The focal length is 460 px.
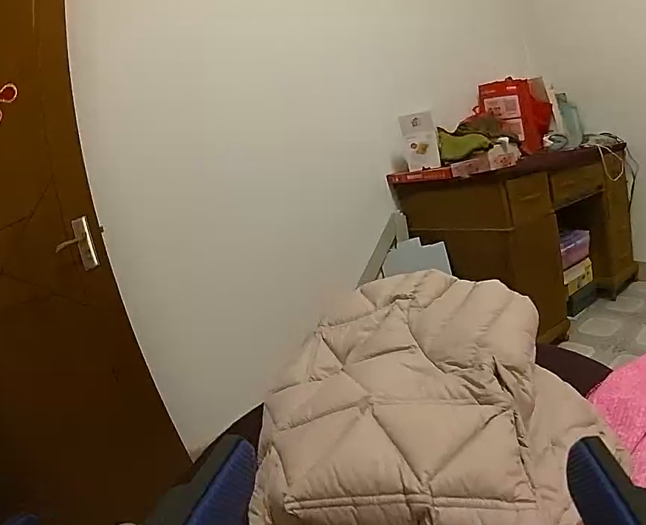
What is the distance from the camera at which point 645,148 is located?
1854 mm

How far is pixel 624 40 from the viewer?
1.77 metres

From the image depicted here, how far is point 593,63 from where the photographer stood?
77.44 inches

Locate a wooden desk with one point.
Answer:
(516, 231)

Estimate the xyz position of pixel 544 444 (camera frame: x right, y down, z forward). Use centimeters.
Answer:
(18.5, 15.4, 32.0)

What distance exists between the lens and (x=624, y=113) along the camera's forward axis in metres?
1.90

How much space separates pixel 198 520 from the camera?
77 millimetres

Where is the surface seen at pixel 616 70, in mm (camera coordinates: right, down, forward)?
(1501, -1106, 1860)

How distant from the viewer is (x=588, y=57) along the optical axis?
1.99 meters

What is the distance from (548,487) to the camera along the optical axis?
0.29 metres

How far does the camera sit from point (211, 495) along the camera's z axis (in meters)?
0.09
